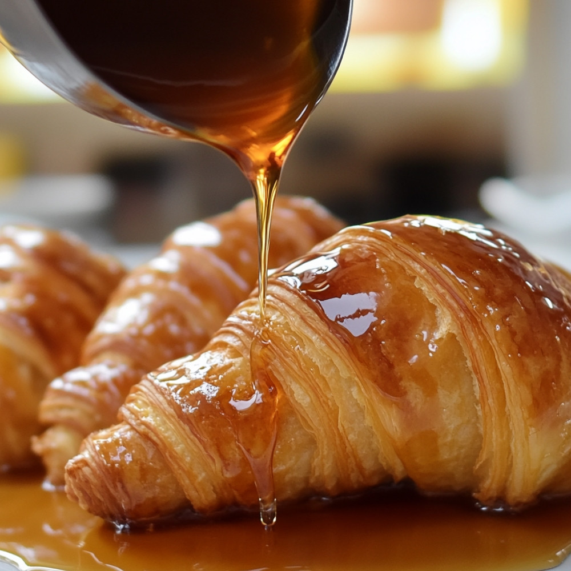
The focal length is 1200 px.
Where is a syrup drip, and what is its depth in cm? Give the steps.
Pixel: (250, 425)
Endpoints: (256, 332), (266, 526)
Size in pixels = sqrt((266 - 256)**2 + (526 - 332)**2) = 194 px
True size ~ 4.3 cm
Distance = focal length * true size / size in pixels = 1200 * 4.3 / 194 = 26.6 cm
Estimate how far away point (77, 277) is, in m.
0.367
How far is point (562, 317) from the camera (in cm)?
26.9
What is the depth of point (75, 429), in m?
0.305
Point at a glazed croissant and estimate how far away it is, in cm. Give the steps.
Pixel: (168, 315)
Endpoints: (33, 443), (308, 198)
Size in pixels = sqrt((308 - 33)**2 + (443 - 198)**2) = 368 px
True size ~ 10.2 cm
Distance = focal length * true size / size in pixels = 1200 * 10.2 / 368 = 33.3 cm
